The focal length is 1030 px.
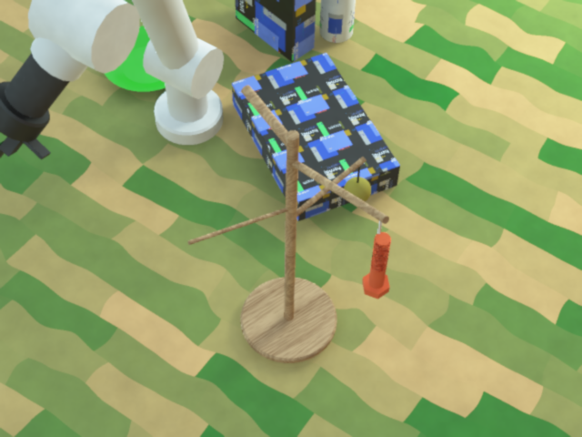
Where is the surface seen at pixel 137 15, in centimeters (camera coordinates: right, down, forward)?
(-19.4, -25.7, 130.5)

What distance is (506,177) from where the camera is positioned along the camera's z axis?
1833mm

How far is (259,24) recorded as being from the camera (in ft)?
6.557

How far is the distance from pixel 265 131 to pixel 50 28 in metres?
0.599

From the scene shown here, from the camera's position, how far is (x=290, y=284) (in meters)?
1.550

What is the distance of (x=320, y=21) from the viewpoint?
6.574ft

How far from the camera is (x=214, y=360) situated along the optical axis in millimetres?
1612

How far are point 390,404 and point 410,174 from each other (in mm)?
451

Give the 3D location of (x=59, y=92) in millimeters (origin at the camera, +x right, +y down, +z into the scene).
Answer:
(-302, -165, 1346)

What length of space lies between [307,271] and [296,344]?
0.481ft

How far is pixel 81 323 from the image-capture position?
1648mm

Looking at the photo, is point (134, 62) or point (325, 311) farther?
point (134, 62)

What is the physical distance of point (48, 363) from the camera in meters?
1.605

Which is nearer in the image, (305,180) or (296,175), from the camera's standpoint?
(296,175)

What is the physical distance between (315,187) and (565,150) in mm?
480

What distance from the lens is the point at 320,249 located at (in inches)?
68.37

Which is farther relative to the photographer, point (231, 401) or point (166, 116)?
point (166, 116)
